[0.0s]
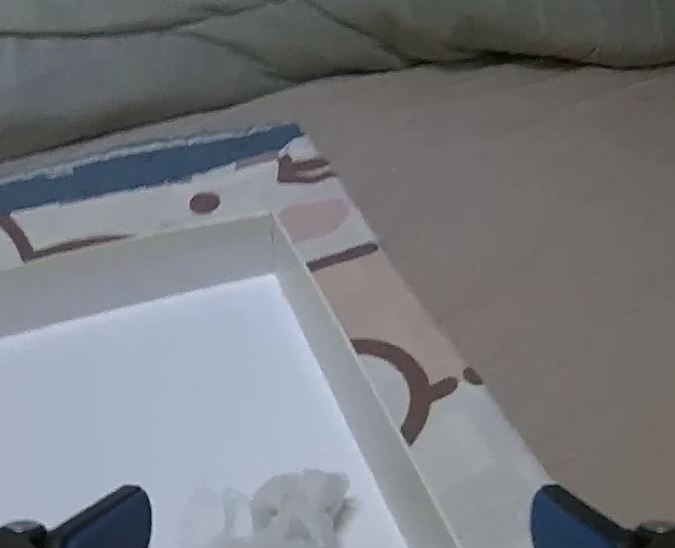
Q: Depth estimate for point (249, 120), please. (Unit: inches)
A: 25.8 in
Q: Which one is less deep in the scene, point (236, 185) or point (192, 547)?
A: Point (192, 547)
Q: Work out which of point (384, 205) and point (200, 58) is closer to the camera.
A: Point (384, 205)
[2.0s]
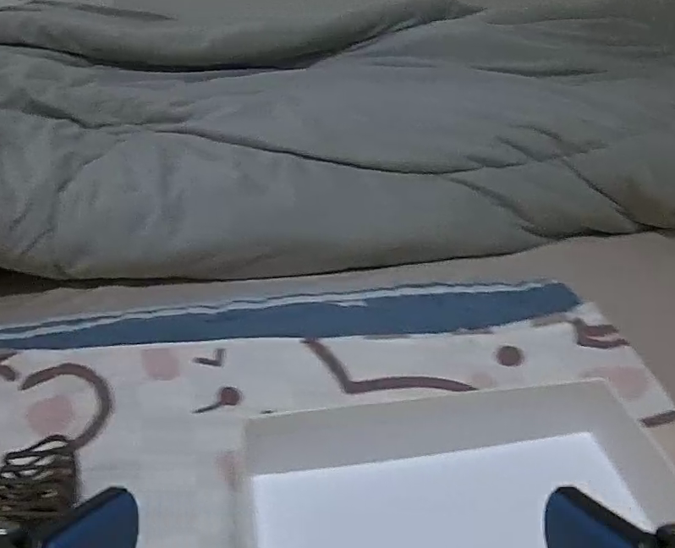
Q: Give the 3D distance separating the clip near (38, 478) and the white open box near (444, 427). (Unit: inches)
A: 11.1 in
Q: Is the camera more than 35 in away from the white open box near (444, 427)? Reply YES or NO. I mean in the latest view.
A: NO
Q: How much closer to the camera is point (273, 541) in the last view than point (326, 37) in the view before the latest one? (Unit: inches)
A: 13.3 in
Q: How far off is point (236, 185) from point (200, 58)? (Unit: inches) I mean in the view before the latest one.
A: 9.0 in
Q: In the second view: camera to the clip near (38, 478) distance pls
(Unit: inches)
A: 14.4 in
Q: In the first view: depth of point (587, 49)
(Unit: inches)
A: 31.5 in
